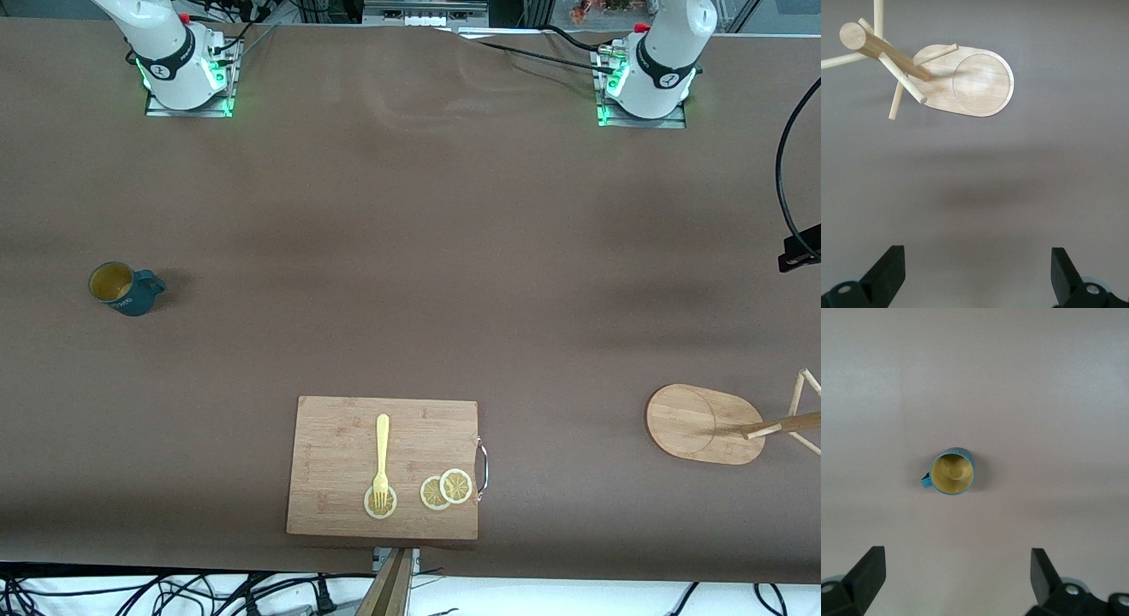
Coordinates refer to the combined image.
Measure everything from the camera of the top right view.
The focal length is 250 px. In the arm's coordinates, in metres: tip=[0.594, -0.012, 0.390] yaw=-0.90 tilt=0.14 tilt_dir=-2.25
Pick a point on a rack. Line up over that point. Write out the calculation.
Rack: pixel (973, 86)
Spot straight below the gripper: (984, 145)
Offset right in the image ≈ -0.017 m
Offset up in the image ≈ 0.122 m
Image right, in the arm's axes = (cos(yaw), sin(yaw)) = (cos(-0.90), sin(-0.90)) = (0.622, -0.783)
Image up, in the arm's axes = (-sin(yaw), cos(yaw)) = (0.783, 0.622)
Move = offset right * image right + offset up * image up = -0.017 * (0.622, -0.783) + 0.122 * (0.783, 0.622) = (0.085, 0.089) m
New position = tip + move = (0.594, -0.012) + (0.085, 0.089) = (0.679, 0.077) m
Length of the move = sqrt(0.085^2 + 0.089^2) = 0.123 m
Lined up already (within 0.02 m)? 0.123 >= 0.02, so no
